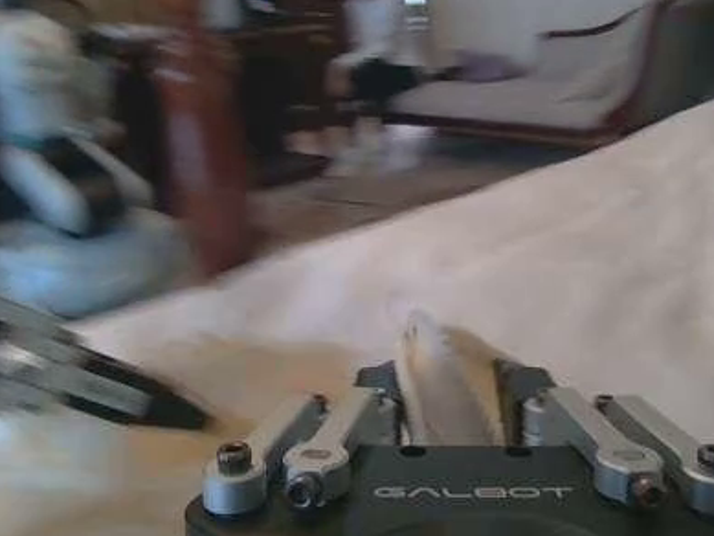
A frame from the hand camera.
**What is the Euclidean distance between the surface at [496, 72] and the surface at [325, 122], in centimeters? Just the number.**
100.5

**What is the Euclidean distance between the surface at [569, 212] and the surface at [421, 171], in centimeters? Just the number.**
295.3

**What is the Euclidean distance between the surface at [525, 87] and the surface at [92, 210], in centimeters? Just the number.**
225.6

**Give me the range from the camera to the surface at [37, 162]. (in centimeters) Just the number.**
239.4

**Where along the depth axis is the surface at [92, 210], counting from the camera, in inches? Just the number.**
89.4

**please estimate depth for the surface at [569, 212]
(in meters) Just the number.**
0.842

